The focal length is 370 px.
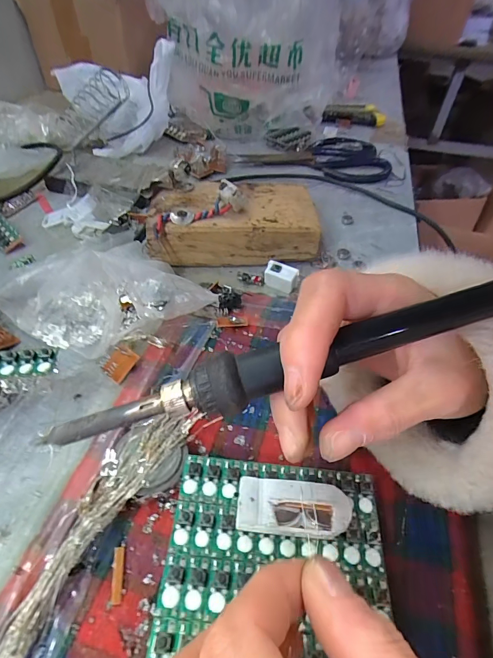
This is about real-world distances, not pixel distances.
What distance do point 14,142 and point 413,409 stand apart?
496mm

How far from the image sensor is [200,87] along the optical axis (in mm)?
449

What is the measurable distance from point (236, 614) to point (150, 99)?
51.9 cm

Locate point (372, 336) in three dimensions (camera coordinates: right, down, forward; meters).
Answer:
(0.045, 0.003, 0.134)

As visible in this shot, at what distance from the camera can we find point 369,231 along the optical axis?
1.251 feet

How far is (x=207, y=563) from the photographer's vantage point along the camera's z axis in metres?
0.159

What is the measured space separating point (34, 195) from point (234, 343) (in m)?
0.290

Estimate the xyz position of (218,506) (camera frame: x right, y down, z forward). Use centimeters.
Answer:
(-1.3, 8.4, 17.5)

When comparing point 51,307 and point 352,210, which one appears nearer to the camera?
point 51,307

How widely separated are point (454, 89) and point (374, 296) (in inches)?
64.52

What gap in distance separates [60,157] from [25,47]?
40.2 cm

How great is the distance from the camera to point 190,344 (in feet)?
0.852

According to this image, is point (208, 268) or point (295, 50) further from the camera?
point (295, 50)

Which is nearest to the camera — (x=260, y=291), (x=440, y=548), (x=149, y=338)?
(x=440, y=548)

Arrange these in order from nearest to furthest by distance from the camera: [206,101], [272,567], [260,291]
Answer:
[272,567]
[260,291]
[206,101]

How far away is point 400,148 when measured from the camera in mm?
539

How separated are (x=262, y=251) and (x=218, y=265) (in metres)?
0.040

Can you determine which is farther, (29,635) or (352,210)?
(352,210)

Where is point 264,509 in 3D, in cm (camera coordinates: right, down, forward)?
(0.8, 8.0, 16.4)

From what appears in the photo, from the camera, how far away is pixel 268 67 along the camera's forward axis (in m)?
0.425

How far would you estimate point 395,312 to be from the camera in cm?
13.7

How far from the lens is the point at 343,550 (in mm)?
165

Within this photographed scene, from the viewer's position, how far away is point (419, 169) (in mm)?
1568
